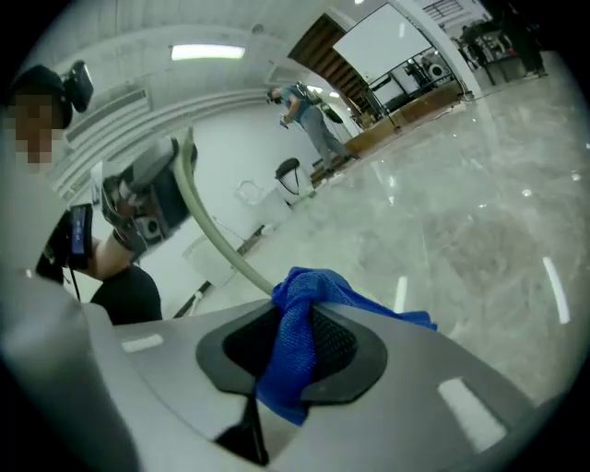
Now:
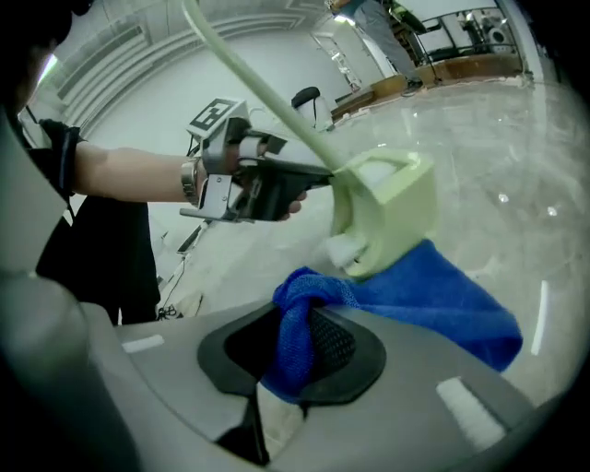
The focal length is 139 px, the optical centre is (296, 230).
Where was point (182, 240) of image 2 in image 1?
[175, 309]
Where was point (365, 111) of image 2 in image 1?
[340, 175]
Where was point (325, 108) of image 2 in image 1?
[305, 175]
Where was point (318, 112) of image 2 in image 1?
[299, 179]
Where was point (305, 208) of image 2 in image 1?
hidden
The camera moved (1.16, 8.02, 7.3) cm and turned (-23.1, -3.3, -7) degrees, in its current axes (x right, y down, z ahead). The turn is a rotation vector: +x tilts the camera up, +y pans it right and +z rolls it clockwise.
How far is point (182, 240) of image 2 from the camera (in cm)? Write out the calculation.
In image 1: (175, 309)
Lens distortion: too large to triangulate
Depth ≈ 161.4 cm
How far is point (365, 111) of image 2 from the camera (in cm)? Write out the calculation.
In image 1: (340, 175)
Lens distortion: too large to triangulate
Depth ≈ 105.9 cm
